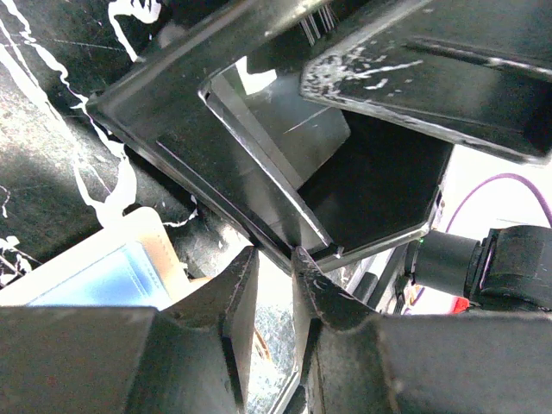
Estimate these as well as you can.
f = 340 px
### Estimate how far from the lens the point at x=233, y=375 is. Measure in cm. Just the number.
7.3

### Please tell me the depth of the point at x=322, y=116 as seen from the camera. Measure in cm. Just the number.
17.8

### how far away is the point at x=389, y=53 from the camera in this shot
Measure in cm. Just the number.
10.1

### Report the depth value at the point at x=219, y=180. Measure in cm. Just the number.
10.8

